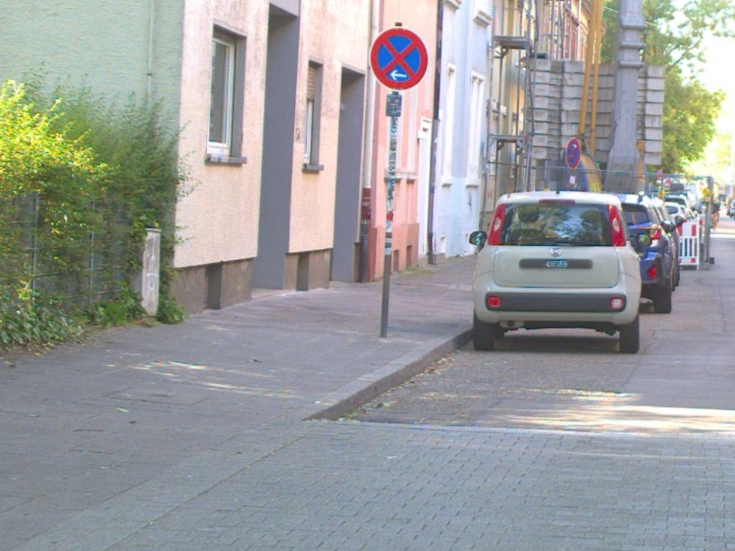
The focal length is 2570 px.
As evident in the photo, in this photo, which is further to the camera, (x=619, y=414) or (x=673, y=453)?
(x=619, y=414)

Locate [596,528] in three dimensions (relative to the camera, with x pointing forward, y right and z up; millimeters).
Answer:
(10639, 950, -1044)

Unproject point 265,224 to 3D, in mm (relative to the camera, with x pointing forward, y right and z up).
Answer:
(27194, -1071, 537)

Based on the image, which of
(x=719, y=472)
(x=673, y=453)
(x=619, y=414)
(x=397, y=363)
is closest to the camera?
(x=719, y=472)

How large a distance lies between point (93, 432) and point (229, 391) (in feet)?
10.8

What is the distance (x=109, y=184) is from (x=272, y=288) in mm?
8007

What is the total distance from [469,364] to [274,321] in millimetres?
2674

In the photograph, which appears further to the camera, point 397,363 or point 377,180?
point 377,180

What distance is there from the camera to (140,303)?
21834 millimetres

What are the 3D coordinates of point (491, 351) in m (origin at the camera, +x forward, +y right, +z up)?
(24.09, 1.16, -0.71)

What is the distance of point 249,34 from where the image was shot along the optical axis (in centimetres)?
2615

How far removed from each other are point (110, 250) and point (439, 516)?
9.85 m

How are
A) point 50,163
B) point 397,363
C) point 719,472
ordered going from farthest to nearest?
point 397,363
point 50,163
point 719,472

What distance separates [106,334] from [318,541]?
10.5 meters

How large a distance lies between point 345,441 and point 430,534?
376cm

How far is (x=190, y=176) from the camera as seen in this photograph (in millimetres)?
23259

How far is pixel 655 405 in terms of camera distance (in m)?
18.2

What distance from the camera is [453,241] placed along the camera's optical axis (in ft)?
149

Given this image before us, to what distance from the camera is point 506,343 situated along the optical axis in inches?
972

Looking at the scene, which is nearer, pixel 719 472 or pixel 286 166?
pixel 719 472

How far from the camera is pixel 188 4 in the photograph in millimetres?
23567

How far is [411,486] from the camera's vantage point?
11.9 m

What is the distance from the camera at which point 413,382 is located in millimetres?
19403
